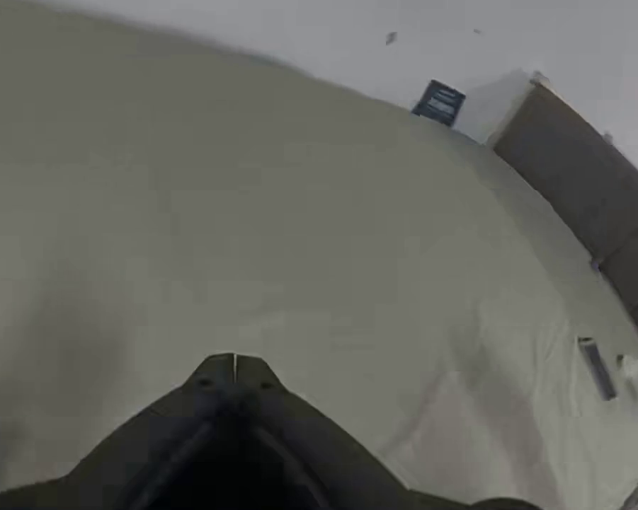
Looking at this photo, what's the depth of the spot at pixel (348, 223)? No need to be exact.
about 621 mm

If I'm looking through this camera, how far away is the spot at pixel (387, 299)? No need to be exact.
about 540 mm

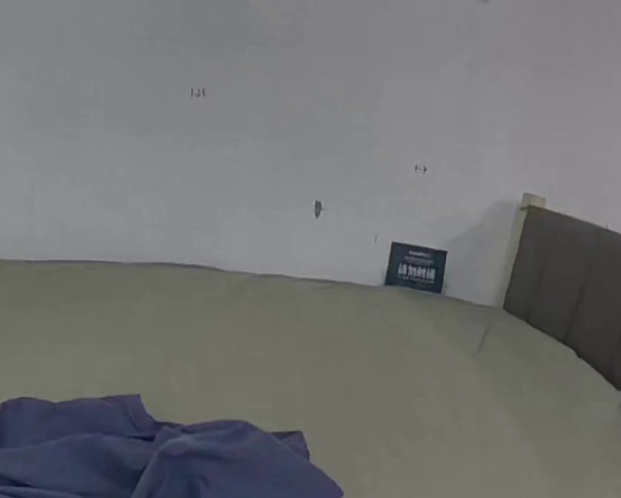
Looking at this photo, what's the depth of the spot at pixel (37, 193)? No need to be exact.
about 1040 mm

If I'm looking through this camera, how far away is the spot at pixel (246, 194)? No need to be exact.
about 1136 mm

